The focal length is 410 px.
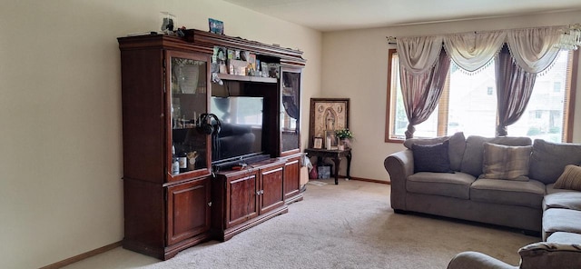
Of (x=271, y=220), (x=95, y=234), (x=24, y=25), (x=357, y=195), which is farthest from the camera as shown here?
(x=357, y=195)

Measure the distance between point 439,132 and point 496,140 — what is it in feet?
3.88

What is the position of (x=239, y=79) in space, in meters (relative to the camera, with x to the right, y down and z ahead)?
(-0.52, -0.56, 4.18)

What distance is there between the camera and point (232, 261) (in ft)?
11.0

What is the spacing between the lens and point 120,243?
11.9 feet

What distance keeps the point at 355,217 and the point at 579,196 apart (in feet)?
6.86

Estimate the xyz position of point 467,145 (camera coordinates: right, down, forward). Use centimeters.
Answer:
(212, 14, 494)

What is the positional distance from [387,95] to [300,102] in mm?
1715

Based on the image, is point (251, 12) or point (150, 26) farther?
point (251, 12)

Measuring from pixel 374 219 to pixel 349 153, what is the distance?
216 cm

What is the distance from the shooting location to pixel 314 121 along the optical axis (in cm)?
665

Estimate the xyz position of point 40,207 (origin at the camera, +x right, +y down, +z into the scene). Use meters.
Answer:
(-1.86, 0.54, 3.05)

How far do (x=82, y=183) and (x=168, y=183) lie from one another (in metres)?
0.68

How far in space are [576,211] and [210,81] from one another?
326 cm

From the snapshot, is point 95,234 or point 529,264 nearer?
point 529,264

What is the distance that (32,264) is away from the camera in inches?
119

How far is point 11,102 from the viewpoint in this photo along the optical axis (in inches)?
112

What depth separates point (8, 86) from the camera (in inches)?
111

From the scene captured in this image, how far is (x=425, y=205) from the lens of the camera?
15.0 ft

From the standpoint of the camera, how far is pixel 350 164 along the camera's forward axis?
21.9ft

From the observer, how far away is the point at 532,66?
5121 mm

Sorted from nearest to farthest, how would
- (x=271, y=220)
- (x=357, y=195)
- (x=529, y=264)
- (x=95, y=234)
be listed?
(x=529, y=264) → (x=95, y=234) → (x=271, y=220) → (x=357, y=195)
